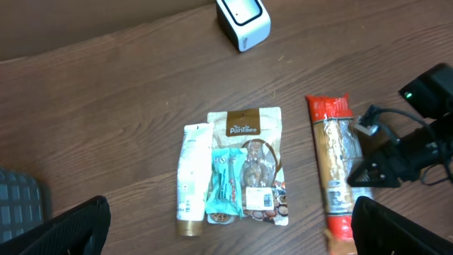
The fingertips would come level with the white tube seen at [194, 166] after a forward move of 11.7 in.
From the viewpoint of this photo, the teal packet seen at [224, 202] is 16.6 in away.
The side of the gripper that the white tube seen at [194, 166] is on is the left.
